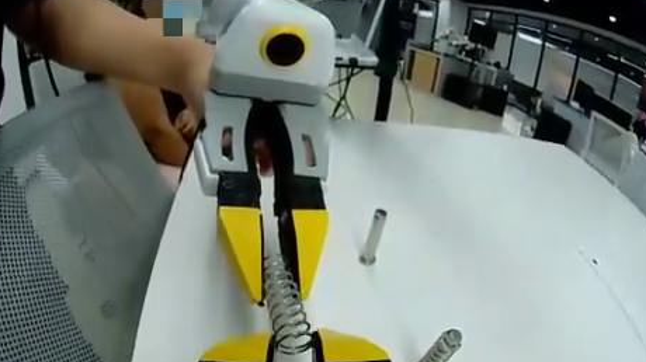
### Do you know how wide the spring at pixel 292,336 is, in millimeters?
~16 millimetres

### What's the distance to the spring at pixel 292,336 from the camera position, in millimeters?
~120 millimetres

